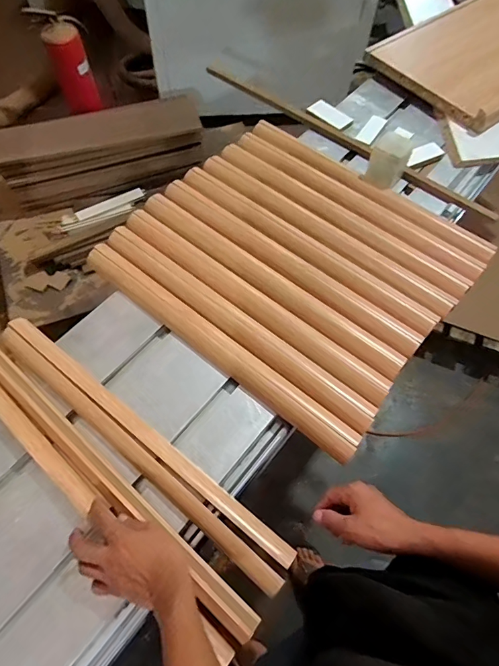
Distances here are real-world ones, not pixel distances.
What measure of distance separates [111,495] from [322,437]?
30.2 centimetres

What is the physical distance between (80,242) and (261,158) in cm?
102.6

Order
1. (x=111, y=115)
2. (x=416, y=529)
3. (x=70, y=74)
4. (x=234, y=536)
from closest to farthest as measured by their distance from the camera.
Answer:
(x=416, y=529)
(x=234, y=536)
(x=111, y=115)
(x=70, y=74)

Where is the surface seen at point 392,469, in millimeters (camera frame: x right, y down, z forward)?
(485, 462, 1448)

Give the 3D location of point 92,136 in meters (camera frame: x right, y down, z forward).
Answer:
(-0.621, -0.777, 1.678)

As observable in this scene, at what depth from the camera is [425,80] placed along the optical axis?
1.595m

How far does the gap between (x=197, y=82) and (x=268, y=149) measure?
135.2 cm

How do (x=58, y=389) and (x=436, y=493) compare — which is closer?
(x=58, y=389)

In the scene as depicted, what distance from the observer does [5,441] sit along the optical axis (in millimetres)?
624

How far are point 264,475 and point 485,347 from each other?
2.971 feet

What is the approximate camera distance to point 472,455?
1.456 m

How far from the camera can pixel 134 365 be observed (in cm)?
68.8

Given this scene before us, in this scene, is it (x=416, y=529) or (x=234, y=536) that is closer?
(x=416, y=529)

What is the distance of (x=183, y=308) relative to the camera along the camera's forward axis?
0.712 metres

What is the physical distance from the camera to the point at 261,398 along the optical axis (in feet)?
2.156

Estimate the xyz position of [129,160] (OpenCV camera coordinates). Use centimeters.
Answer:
(-49.5, -70.8, 175.0)

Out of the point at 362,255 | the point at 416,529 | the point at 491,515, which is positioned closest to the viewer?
the point at 416,529

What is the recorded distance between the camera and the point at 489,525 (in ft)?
4.397

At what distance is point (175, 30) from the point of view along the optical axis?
1818 millimetres

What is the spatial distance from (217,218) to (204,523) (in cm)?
52.5

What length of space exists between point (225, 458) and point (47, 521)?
0.839 ft

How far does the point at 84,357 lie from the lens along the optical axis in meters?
0.694

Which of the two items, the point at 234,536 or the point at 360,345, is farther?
the point at 360,345
